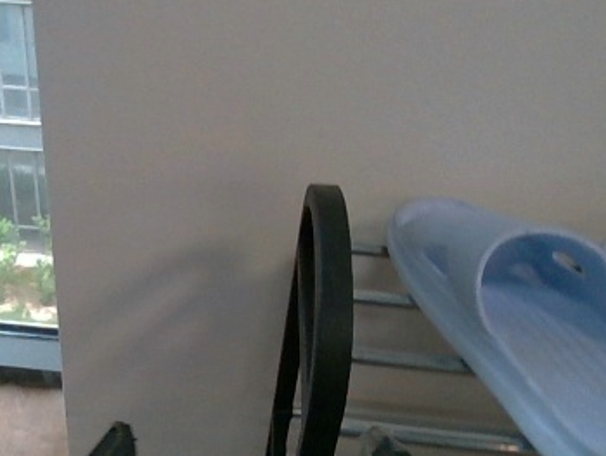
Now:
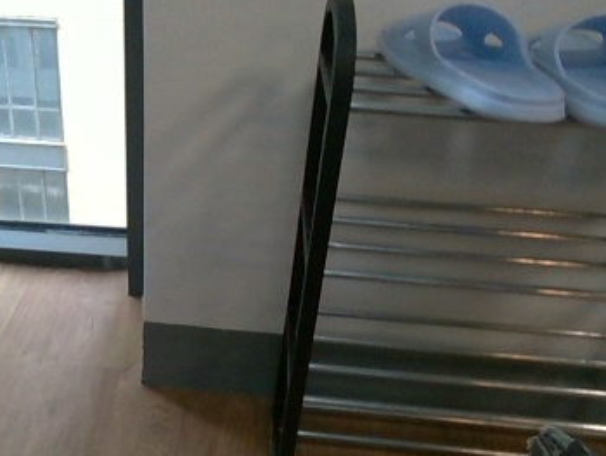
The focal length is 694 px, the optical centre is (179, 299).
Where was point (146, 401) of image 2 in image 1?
hidden
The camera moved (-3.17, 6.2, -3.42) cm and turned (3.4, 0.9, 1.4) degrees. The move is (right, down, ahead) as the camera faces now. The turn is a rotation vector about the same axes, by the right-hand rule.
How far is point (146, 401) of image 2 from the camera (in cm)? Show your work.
Match in image 1: hidden, so can't triangulate
Depth ≈ 93.5 cm
